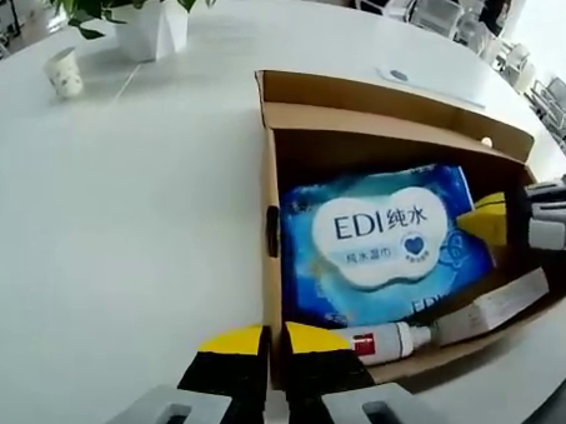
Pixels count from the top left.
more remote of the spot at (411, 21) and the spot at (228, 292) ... The spot at (411, 21)
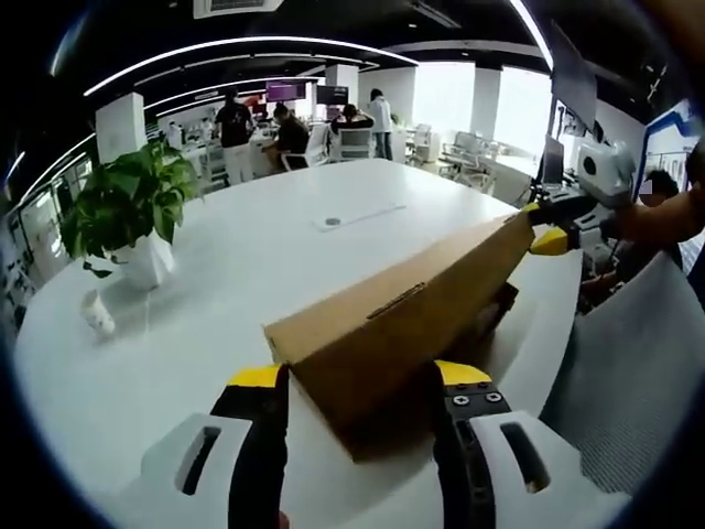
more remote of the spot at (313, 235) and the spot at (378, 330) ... The spot at (313, 235)
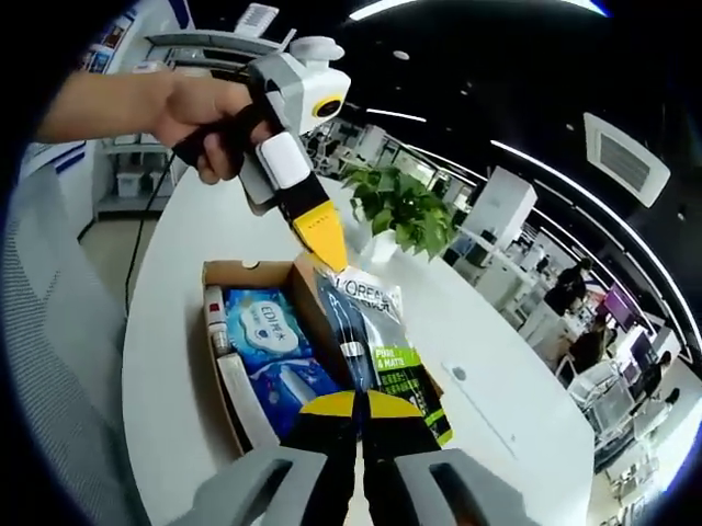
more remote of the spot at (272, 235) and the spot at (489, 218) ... The spot at (489, 218)
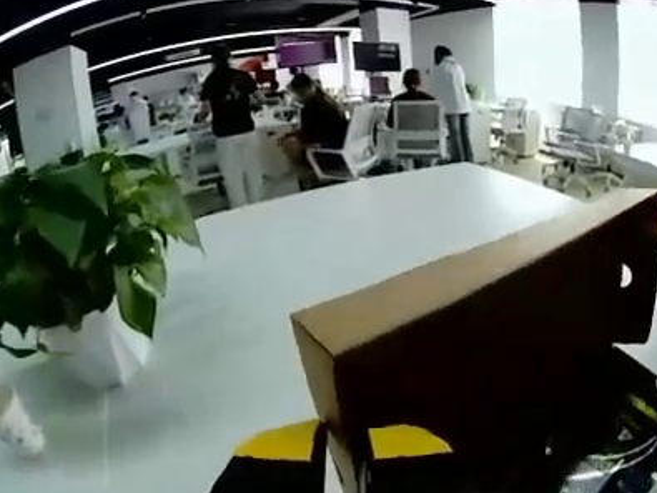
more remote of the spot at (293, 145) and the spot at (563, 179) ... The spot at (563, 179)
